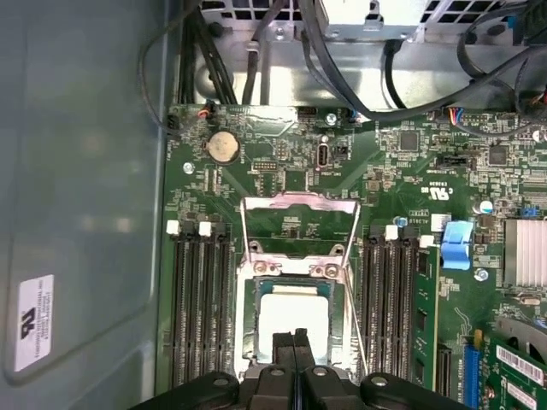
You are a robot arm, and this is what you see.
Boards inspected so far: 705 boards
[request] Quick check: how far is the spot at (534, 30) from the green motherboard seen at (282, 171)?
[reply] Around 15.2 centimeters.
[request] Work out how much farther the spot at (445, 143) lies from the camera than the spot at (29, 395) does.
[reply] 10.6 centimeters behind.
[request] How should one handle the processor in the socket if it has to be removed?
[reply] It should be held by its edges, without touching the contacts, after discharging any static electricity.
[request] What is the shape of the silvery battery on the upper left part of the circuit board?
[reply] The battery is round and flat, like a coin.
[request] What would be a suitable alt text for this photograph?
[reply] A black gripper is positioned over the processor socket of a green circuit board inside a metal computer case.
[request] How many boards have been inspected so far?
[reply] So far, 705 boards have been inspected.
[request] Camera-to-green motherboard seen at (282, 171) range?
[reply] Estimated at 22.6 centimeters.
